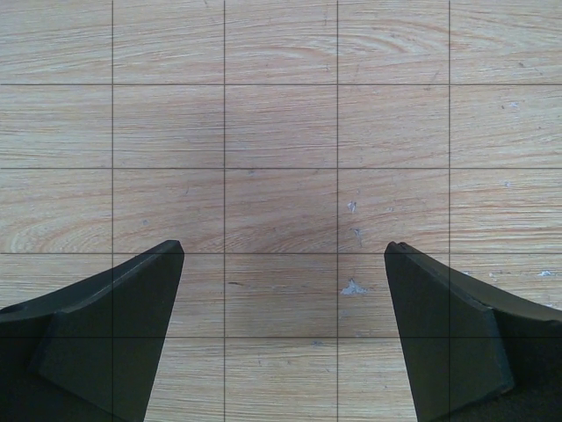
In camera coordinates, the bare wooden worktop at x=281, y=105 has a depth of 20.5 cm.
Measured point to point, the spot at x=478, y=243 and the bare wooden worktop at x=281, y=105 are 13.2 cm apart.
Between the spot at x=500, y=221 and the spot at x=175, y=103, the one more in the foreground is the spot at x=500, y=221.
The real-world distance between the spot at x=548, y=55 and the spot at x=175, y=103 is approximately 22.3 cm.
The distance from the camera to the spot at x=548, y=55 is 19.8 cm.
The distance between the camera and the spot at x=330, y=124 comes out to 19.9 cm.
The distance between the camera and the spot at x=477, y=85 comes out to 19.7 cm.
